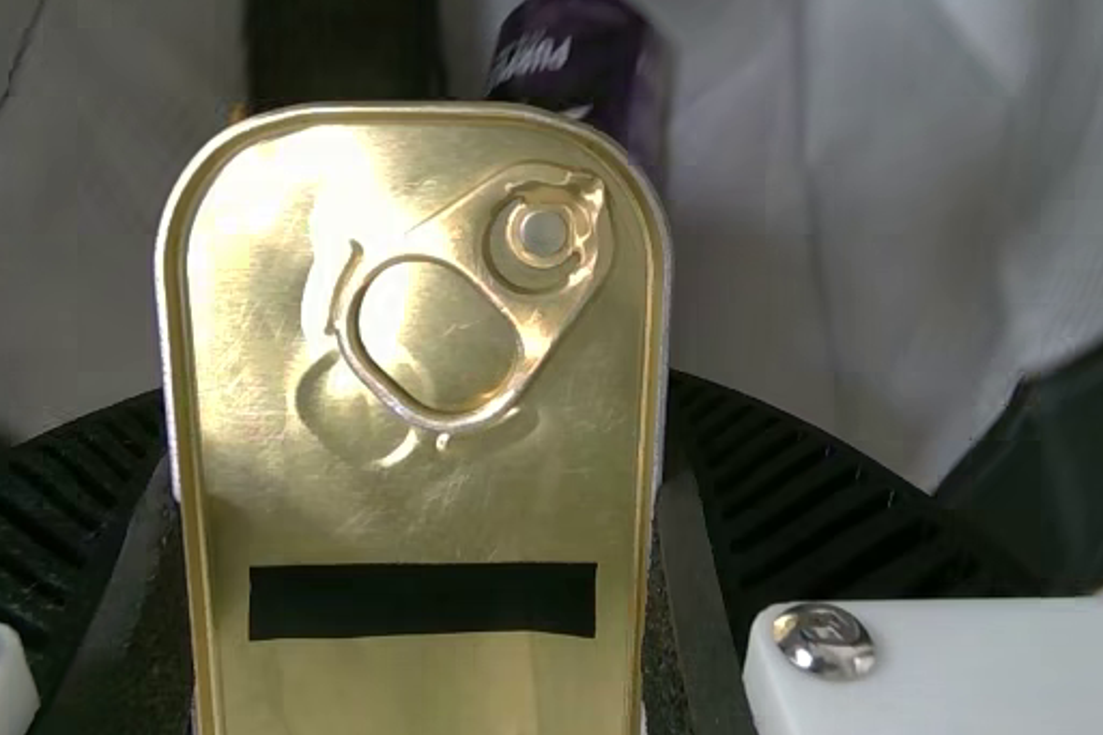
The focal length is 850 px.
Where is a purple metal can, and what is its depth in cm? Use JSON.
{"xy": [579, 52], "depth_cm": 24.6}
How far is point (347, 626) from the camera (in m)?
0.095
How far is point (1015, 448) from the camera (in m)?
0.247
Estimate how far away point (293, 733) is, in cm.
9.6
